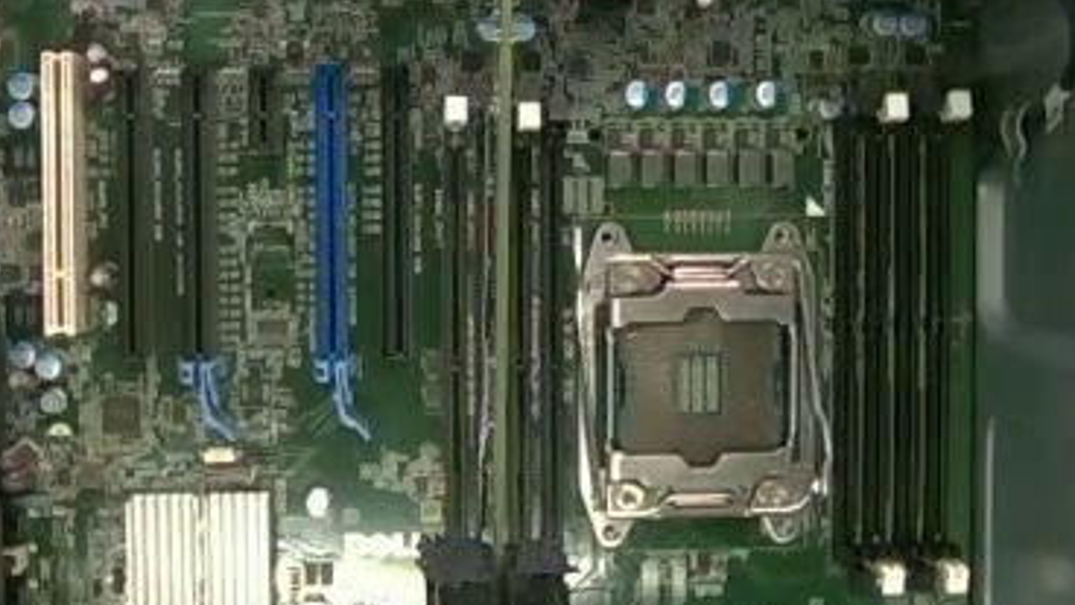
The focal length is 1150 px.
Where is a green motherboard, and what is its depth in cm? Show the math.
Pixel: (278, 407)
Endpoints: (3, 315), (970, 292)
Size in the image = √((970 − 3)² + (315 − 292)²) = 967 px
Real size ≈ 30.6 cm
Distance = focal length × real size ÷ size in the image = 1150 × 30.6 ÷ 967 = 36.4 cm
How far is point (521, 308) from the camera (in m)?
0.363
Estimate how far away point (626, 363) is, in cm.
36.4
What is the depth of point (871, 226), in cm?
36.8
